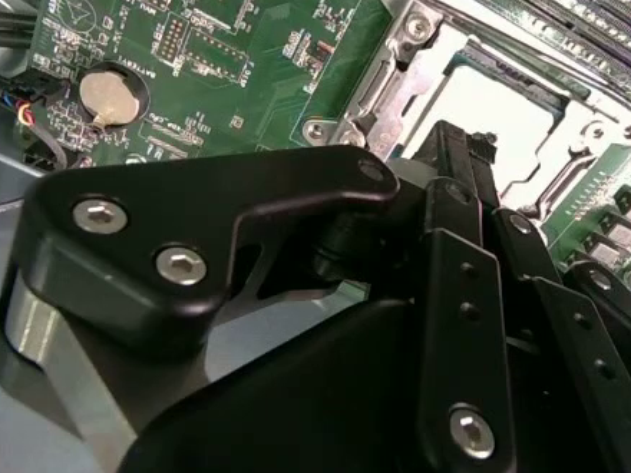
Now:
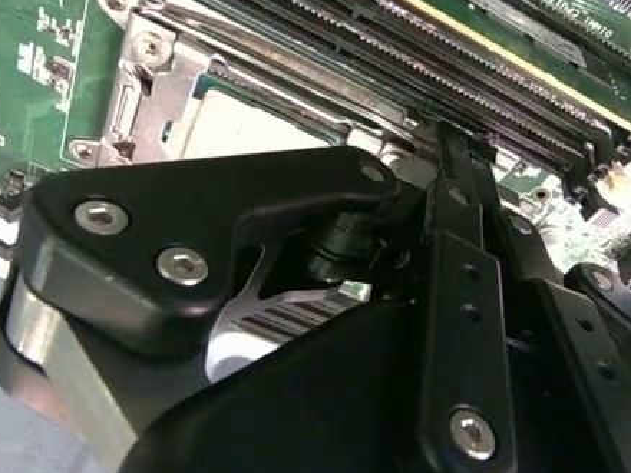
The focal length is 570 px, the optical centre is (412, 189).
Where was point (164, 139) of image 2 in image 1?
[403, 113]
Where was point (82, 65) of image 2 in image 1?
[340, 48]
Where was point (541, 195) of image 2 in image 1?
out of view
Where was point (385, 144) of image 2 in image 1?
[594, 113]
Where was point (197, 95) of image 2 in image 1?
[446, 71]
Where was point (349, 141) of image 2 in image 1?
[564, 110]
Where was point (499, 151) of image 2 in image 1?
out of view
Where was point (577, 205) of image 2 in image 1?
out of view
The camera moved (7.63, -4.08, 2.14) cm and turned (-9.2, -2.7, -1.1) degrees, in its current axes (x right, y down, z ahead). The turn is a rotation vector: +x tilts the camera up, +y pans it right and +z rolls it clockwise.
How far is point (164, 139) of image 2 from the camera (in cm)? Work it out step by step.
In image 1: (403, 113)
Lens distortion: small
With the camera's turn undone = (403, 113) rotated by (9.2, 2.7, 1.1) degrees = (432, 17)
Disparity in x = 432 − 164 = 268 px
Pixels from centre = 432 − 412 = 20 px
Depth = (focal length × move right − pixels from centre × move ahead) ÷ disparity = (570 × 7.63 − 20 × 2.14) ÷ 268 = (4349.1 − 42.8) ÷ 268 = 4306.3 ÷ 268 = 16.1 cm
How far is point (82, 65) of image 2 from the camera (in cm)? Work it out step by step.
In image 1: (340, 48)
Lens distortion: small
With the camera's turn undone = (340, 48) rotated by (9.2, 2.7, 1.1) degrees = (368, -54)
Disparity in x = 368 − 82 = 286 px
Pixels from centre = 368 − 412 = -44 px
Depth = (focal length × move right − pixels from centre × move ahead) ÷ disparity = (570 × 7.63 − (-44) × 2.14) ÷ 286 = (4349.1 − (-94.16)) ÷ 286 = 4443.26 ÷ 286 = 15.5 cm
